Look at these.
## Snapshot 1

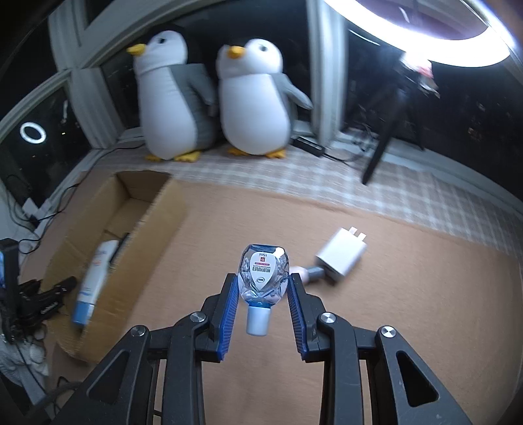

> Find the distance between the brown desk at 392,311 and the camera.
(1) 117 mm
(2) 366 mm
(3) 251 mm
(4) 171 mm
4
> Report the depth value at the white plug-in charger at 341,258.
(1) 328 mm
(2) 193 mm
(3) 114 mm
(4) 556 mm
2
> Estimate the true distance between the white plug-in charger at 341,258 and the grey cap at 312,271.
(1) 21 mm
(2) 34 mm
2
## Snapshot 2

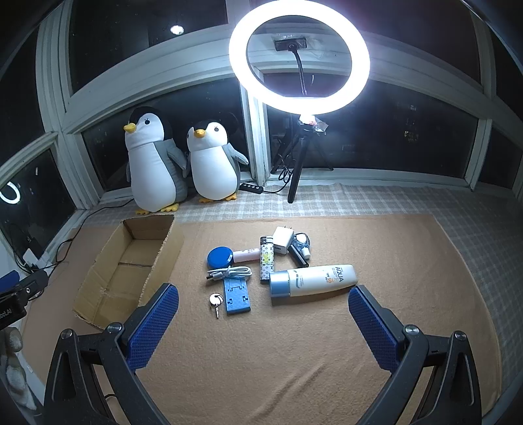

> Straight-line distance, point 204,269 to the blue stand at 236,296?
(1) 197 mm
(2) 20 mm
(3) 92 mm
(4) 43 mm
3
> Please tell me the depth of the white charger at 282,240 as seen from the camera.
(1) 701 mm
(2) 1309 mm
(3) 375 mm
3
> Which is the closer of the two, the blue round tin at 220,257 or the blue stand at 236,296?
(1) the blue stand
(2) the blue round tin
1
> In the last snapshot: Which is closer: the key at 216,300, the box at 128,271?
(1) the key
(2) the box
1
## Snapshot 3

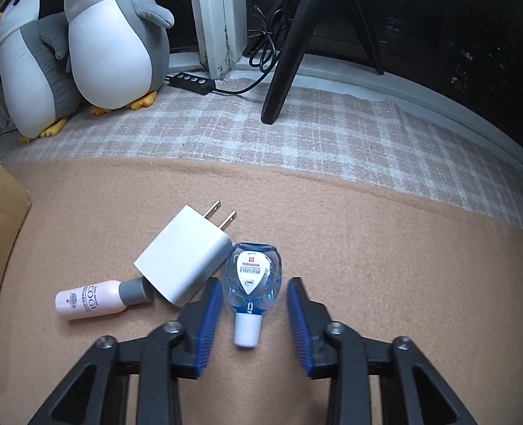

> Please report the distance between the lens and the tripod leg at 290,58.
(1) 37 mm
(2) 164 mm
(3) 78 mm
2
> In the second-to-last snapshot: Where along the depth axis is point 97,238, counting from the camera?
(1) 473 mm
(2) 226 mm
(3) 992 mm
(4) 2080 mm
1
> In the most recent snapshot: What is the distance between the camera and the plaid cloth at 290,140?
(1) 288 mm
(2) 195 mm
2
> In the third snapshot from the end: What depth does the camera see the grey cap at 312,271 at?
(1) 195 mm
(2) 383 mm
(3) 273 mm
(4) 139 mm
1
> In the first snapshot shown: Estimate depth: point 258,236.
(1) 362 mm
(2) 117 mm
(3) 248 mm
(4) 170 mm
3
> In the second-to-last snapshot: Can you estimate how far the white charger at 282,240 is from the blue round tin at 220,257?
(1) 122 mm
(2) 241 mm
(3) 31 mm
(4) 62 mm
1
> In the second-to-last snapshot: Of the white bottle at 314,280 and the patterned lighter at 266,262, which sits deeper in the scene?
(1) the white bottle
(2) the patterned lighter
2
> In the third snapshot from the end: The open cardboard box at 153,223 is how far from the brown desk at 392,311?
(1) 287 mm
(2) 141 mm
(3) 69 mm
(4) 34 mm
1
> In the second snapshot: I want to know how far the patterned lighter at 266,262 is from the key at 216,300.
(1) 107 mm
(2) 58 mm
1
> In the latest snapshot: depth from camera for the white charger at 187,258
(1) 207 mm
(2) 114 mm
2
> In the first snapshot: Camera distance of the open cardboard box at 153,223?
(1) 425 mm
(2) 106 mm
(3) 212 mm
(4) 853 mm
3
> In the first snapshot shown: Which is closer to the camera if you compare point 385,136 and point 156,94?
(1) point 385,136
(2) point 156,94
1
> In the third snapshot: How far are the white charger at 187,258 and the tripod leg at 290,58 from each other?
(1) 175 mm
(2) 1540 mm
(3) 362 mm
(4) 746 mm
1
